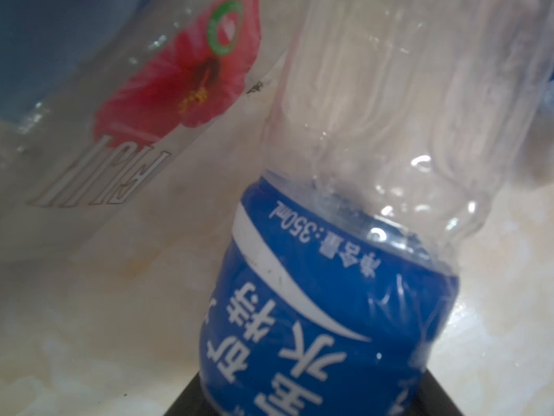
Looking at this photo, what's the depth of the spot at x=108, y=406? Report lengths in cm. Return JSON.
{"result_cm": 12.2}
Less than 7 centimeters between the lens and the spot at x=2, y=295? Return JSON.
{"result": false}
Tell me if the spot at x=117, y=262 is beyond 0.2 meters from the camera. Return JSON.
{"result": false}
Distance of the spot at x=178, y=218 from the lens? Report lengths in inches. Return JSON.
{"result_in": 4.6}
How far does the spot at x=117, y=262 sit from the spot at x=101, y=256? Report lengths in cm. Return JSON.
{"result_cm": 0.6}
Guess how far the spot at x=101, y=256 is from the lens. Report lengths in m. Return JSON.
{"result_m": 0.118}
